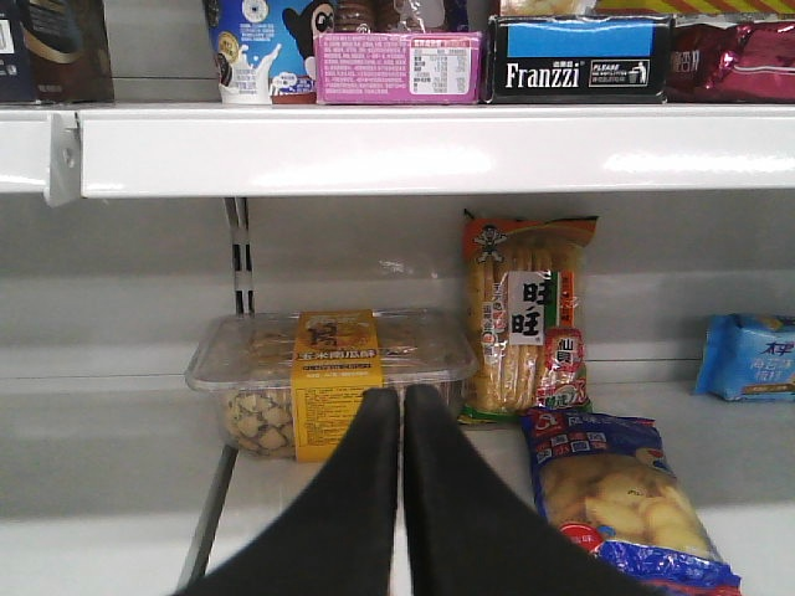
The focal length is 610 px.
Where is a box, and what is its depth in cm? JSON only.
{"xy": [241, 365], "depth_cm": 51.4}
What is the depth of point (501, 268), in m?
0.582
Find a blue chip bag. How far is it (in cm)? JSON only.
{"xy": [749, 350], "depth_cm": 61.5}
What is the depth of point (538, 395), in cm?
58.2
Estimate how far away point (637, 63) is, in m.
0.287
